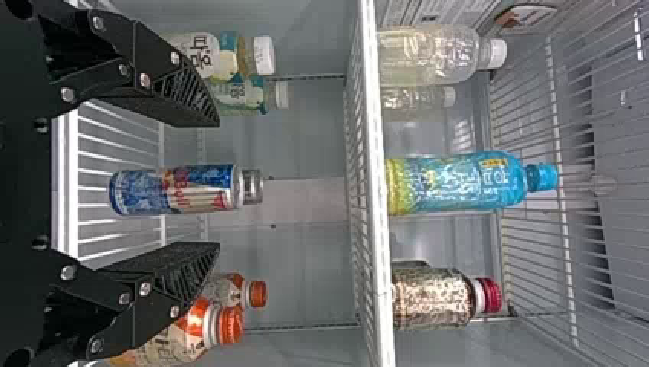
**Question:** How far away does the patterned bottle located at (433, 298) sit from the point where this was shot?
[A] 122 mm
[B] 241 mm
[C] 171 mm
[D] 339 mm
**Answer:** [D] 339 mm

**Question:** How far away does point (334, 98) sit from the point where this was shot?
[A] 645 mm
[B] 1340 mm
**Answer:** [A] 645 mm

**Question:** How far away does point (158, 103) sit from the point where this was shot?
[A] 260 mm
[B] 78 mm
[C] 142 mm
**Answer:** [C] 142 mm

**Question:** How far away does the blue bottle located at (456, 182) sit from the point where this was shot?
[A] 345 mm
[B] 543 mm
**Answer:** [A] 345 mm

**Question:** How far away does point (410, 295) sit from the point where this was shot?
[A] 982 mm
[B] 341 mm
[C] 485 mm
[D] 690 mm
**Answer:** [B] 341 mm

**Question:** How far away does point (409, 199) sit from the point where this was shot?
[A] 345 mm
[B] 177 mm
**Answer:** [A] 345 mm

